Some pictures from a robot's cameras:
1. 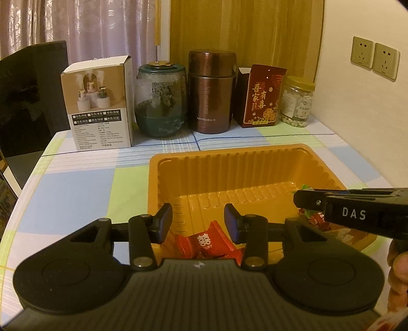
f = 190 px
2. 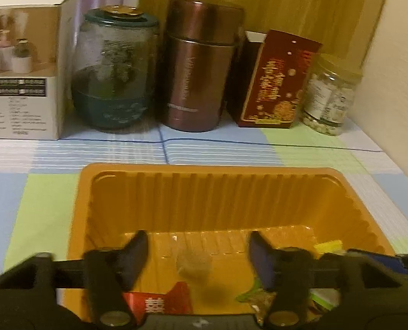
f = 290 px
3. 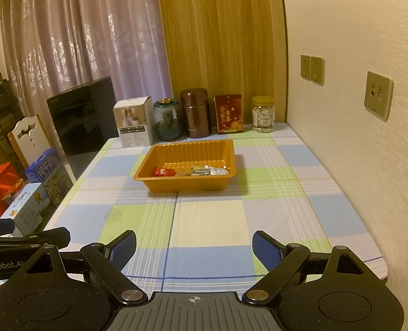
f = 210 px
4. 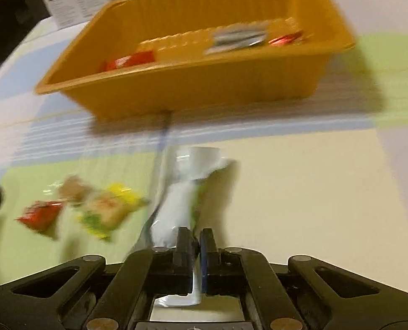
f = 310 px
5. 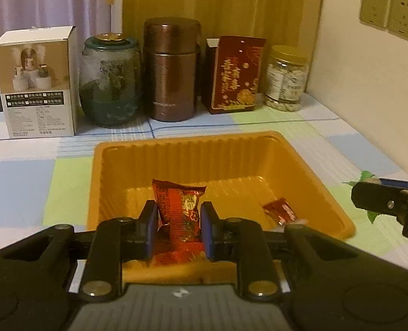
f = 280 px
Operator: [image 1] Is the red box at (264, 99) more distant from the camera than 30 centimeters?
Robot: yes
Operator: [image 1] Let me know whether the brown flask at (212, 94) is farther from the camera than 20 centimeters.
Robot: yes
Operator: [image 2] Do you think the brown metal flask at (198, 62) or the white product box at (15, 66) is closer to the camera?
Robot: The white product box is closer to the camera.
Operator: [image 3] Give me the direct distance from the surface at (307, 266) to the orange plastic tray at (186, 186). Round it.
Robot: 50 centimeters or so.
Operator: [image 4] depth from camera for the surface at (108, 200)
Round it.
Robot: I'd say 22 centimeters.
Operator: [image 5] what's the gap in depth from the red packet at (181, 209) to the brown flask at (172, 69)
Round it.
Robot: 35 centimeters farther.
